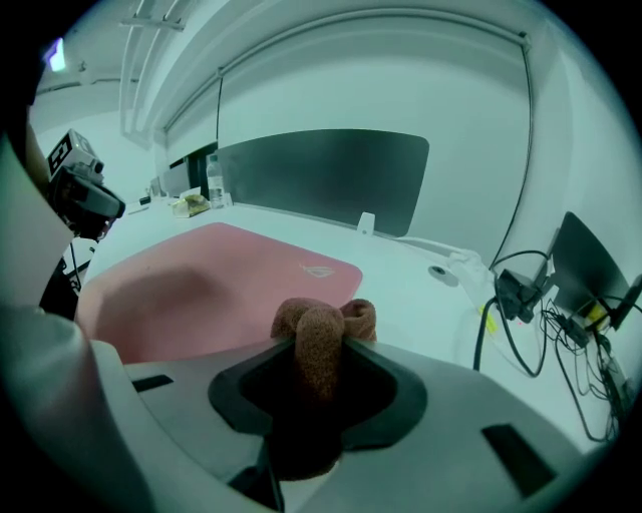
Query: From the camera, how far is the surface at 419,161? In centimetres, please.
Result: 25.8
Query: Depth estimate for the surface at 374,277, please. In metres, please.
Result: 0.232
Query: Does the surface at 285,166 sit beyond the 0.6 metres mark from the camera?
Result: no
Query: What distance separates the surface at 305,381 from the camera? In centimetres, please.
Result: 7.7
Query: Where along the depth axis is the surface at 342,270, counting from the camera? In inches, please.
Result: 9.5
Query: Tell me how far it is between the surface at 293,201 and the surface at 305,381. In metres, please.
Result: 0.462
